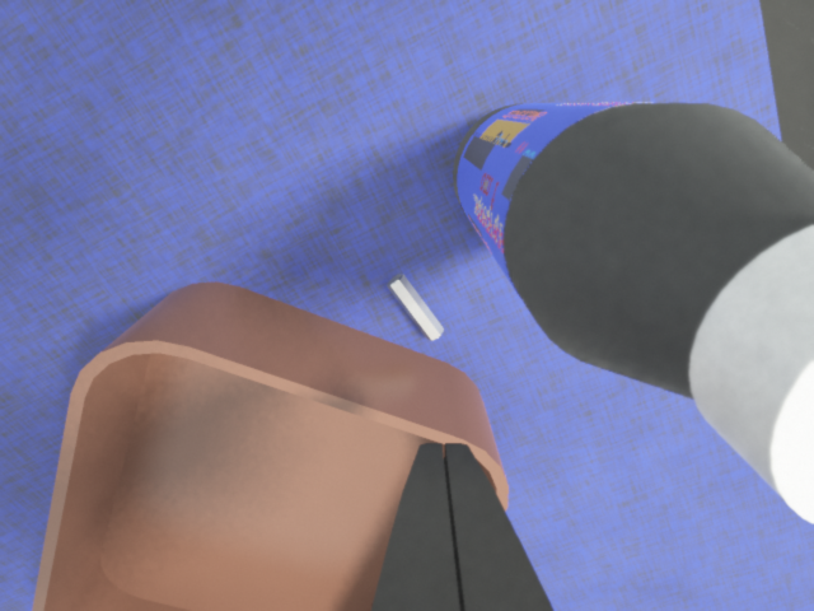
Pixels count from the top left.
The horizontal offset in the image from the tool tip to the bin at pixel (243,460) is 92 mm left.
Relative to the camera, the bottle sits at a depth of 61 mm.
To aim the arm at the bottle, jog it 24 mm right and 65 mm up.
The side of the gripper that the spot at pixel (201,322) is on is the left.
In the wrist camera view, aligning the jaws with the spot at pixel (617,589) takes a move of 121 mm right and 198 mm down.
